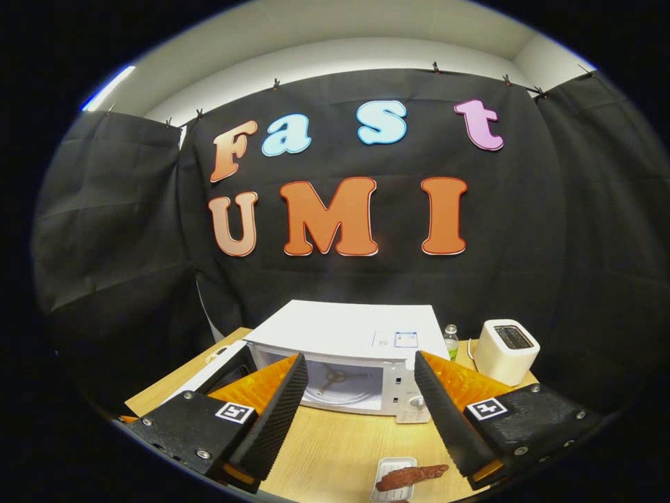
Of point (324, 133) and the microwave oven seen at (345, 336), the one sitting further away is point (324, 133).
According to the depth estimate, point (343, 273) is 32 in from the camera.
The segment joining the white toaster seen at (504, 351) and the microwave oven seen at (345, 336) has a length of 16 in.
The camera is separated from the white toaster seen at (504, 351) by 15 in.
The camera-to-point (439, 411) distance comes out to 3 in.
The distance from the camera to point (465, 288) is 28 in.
